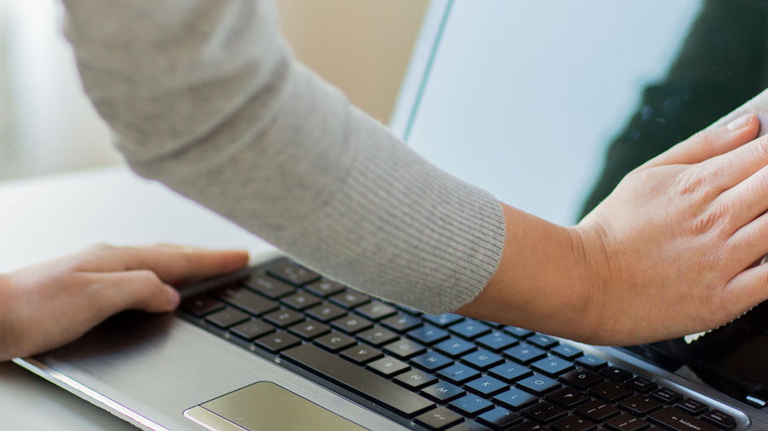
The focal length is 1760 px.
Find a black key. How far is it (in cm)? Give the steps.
Position in the image: (358, 379)
Edge pixels: (284, 350), (432, 407)
Apparent size = sqrt((432 - 284)^2 + (407 - 350)^2) = 159 px
Physical size: about 8.0 cm
Distance = focal length * physical size / apparent size = 1760 * 8.0 / 159 = 88.6 cm
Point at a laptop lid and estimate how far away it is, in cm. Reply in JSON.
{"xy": [659, 61], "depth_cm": 100.5}
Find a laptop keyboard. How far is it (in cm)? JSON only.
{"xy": [466, 380], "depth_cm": 89.5}
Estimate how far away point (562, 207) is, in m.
1.035
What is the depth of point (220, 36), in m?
0.708
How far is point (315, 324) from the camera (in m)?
0.958
